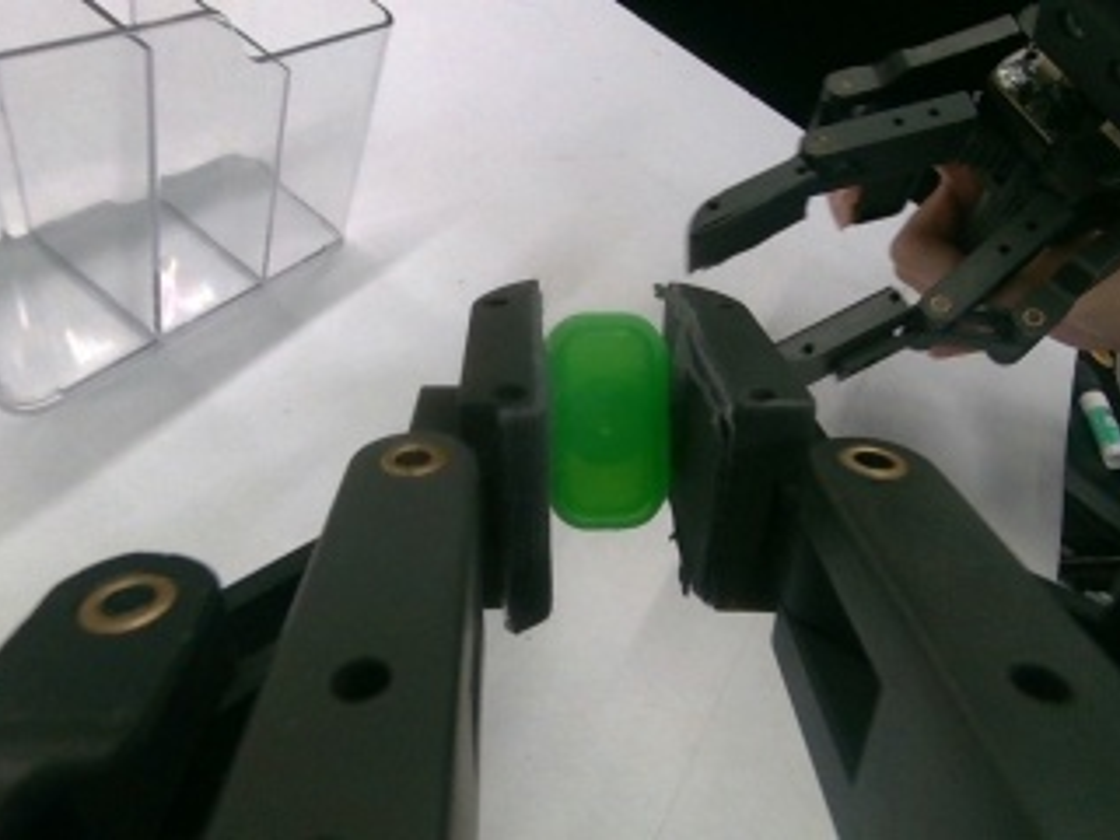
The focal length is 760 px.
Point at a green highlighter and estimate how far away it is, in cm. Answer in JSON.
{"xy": [607, 351], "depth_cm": 10.2}
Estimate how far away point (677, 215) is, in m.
0.380
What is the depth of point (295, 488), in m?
0.217
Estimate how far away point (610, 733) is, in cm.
20.7
